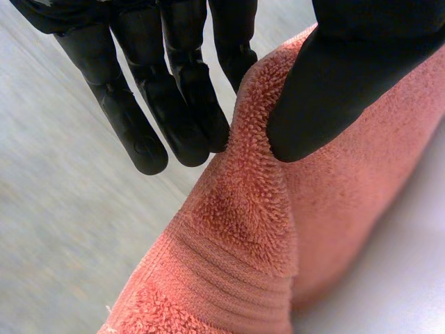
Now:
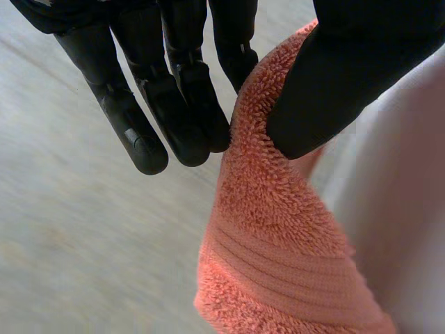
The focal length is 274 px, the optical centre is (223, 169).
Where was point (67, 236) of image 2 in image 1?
[14, 188]
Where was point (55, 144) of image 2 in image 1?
[12, 105]
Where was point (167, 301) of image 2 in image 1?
[94, 250]
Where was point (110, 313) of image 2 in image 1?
[45, 253]
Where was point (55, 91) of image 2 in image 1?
[18, 54]
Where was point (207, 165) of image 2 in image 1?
hidden
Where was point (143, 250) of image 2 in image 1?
[81, 208]
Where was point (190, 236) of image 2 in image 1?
[121, 203]
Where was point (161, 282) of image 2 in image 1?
[92, 235]
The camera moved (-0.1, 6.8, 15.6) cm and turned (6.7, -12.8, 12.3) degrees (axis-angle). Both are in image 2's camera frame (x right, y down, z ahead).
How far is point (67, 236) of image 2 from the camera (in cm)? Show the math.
Match in image 1: (14, 188)
Lens distortion: small
With the camera's turn undone = (14, 188) rotated by (-6.7, 12.8, -12.3) degrees = (105, 250)
Shift in x = 105 - 67 = 38 px
Pixels from centre = 105 - 223 = -118 px
Depth = (focal length * move right - pixels from centre * move ahead) / shift = (274 * (-0.1) - (-118) * 15.6) / 38 = (-27.4 - (-1840.8)) / 38 = 1813.4 / 38 = 47.7 cm
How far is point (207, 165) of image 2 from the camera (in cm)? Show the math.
Match in image 1: hidden, so can't triangulate
Depth ~ 57.2 cm
